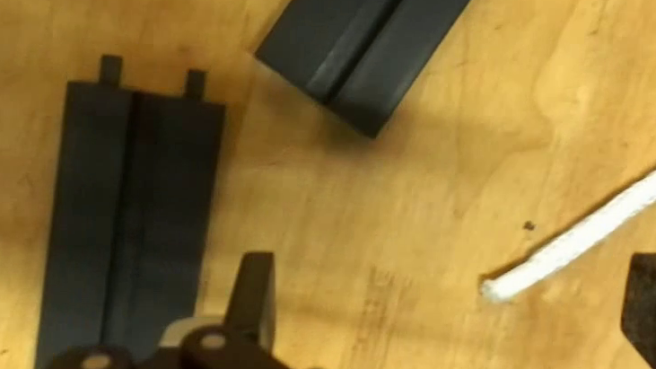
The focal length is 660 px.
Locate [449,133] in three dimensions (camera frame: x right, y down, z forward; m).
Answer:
(0.057, -0.024, 0.310)

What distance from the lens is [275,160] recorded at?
297 millimetres

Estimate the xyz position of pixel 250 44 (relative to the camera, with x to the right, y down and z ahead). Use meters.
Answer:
(-0.034, -0.061, 0.286)

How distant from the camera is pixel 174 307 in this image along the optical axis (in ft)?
0.98

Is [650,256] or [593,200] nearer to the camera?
[650,256]

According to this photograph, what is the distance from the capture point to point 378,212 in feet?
1.02

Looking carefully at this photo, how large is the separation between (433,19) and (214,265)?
147 mm

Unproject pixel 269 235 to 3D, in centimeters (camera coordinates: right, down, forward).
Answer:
(-2.7, 2.4, 30.3)

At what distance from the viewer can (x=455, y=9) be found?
0.29 meters

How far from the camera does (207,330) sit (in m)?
0.12

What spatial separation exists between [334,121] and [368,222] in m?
0.05

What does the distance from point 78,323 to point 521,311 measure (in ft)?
0.70

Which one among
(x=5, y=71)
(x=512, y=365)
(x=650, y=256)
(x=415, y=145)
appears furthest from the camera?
(x=512, y=365)

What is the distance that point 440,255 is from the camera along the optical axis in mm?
320

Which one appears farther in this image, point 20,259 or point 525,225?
point 525,225

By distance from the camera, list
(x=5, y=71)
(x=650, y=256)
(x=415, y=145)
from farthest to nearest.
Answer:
(x=415, y=145) → (x=5, y=71) → (x=650, y=256)

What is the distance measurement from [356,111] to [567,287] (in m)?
0.15

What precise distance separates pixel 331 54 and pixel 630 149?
0.527 ft

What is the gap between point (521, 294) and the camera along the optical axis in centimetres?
33.2

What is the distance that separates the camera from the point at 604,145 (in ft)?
1.07

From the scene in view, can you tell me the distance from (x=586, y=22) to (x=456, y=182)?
9.7 centimetres

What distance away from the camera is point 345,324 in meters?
0.32
